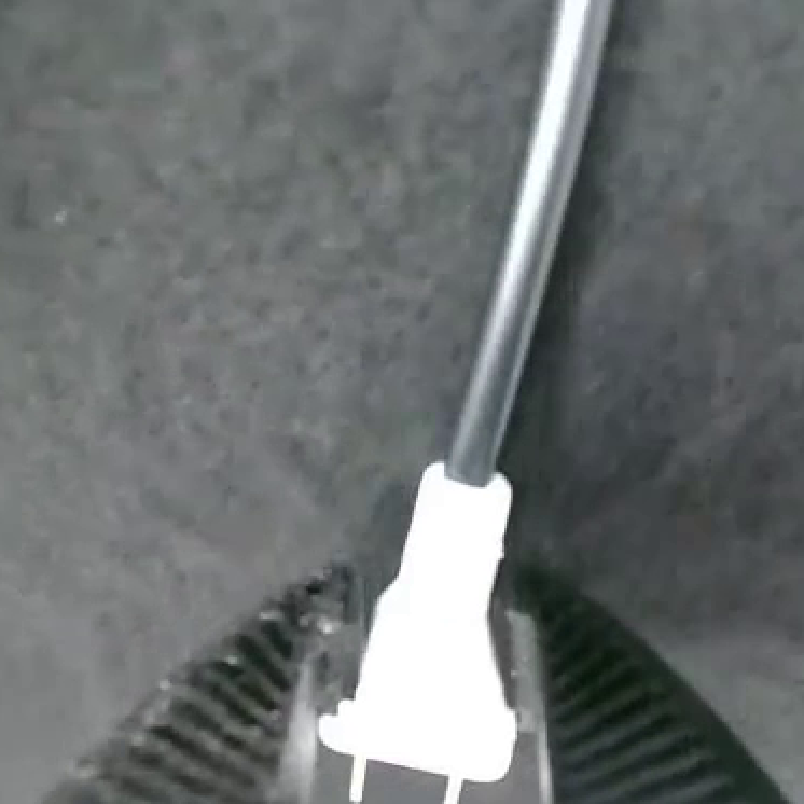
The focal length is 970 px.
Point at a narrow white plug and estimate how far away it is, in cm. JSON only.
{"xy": [430, 708], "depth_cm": 12.3}
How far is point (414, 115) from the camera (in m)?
0.098
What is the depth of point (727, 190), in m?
0.098
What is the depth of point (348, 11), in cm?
9.3
